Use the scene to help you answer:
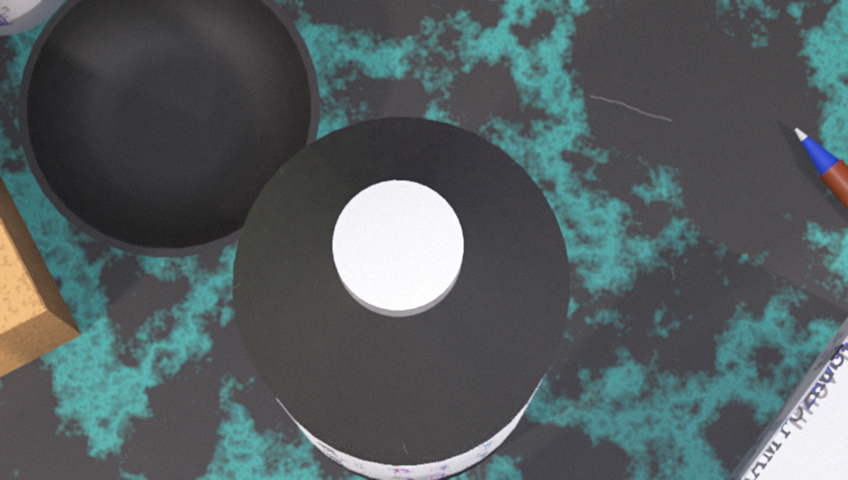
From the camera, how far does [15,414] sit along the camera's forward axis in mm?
916

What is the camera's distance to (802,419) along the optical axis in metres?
0.86

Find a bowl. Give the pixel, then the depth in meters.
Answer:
(165, 117), 0.925 meters

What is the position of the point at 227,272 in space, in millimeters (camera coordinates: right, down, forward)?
(-68, 11, 922)

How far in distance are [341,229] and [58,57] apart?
32.9cm

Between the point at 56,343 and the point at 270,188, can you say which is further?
the point at 56,343

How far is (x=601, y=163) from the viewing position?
0.93 m

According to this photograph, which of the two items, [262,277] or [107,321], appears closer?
[262,277]

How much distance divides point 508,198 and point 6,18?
29.6cm

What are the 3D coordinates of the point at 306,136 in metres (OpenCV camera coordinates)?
(-0.040, -0.035, 0.905)

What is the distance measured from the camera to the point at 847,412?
0.86 meters

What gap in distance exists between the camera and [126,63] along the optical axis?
92.8 centimetres

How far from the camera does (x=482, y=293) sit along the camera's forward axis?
0.65 m

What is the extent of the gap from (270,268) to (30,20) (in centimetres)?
28.7

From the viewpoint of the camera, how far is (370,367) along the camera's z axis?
2.134ft

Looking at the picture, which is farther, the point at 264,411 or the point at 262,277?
the point at 264,411

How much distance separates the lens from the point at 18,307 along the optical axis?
835mm

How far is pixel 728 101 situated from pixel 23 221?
0.820 ft
